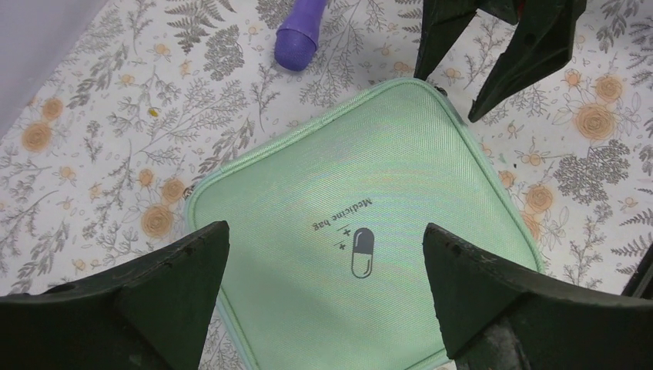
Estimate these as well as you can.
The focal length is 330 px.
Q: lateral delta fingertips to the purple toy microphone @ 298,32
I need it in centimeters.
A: Maybe 3.0 centimeters to the left.
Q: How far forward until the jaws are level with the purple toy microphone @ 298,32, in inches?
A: Roughly 10.8 inches.
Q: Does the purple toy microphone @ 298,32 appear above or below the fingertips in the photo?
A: In the photo, the purple toy microphone @ 298,32 is above the fingertips.
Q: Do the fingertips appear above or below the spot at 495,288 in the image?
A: The fingertips appear above the spot at 495,288 in the image.
